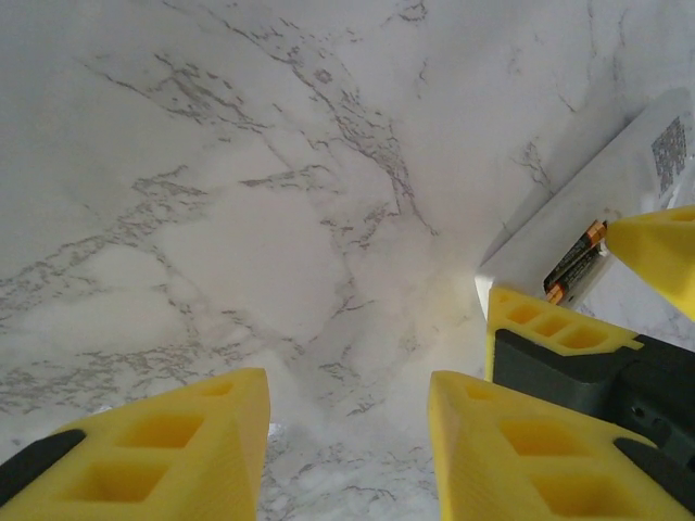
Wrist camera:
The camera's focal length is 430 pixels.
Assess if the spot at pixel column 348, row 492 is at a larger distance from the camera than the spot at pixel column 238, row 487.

Yes.

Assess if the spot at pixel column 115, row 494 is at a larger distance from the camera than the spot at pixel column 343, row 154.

No.

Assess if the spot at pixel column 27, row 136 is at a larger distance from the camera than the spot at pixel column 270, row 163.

No.

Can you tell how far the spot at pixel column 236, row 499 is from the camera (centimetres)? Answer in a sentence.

I'd say 7.2 centimeters.

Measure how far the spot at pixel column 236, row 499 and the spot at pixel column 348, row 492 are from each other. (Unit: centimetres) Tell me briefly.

Looks like 10.0 centimeters.

